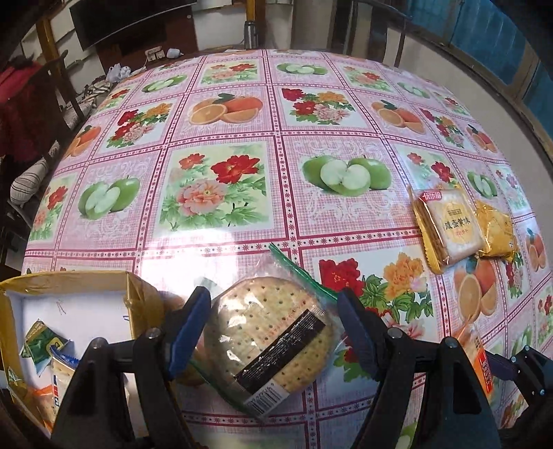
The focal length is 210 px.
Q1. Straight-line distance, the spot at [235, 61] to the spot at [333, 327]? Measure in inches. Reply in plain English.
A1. Roughly 16.0 in.

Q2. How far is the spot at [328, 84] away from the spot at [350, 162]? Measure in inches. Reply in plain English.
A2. Just about 6.7 in.

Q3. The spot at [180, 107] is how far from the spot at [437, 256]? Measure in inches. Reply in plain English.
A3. About 12.3 in, straight-line.

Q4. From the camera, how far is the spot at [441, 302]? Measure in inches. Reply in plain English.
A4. I'd estimate 4.9 in.

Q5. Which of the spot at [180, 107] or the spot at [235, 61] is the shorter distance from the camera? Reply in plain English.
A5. Pretty sure it's the spot at [180, 107].

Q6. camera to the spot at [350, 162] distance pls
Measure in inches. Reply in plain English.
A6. 7.1 in.

